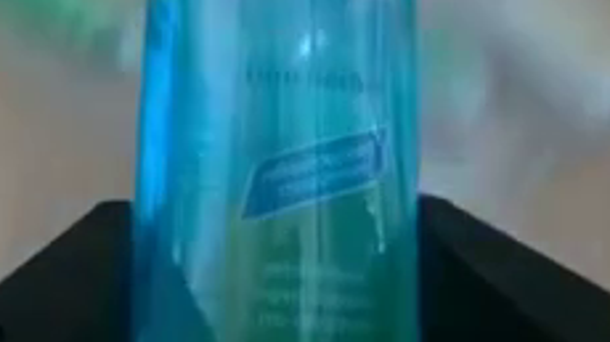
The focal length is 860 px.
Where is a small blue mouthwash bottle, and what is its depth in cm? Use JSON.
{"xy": [277, 221], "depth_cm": 9.0}
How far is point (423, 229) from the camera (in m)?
0.10
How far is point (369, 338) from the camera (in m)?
0.09
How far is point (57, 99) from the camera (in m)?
0.16
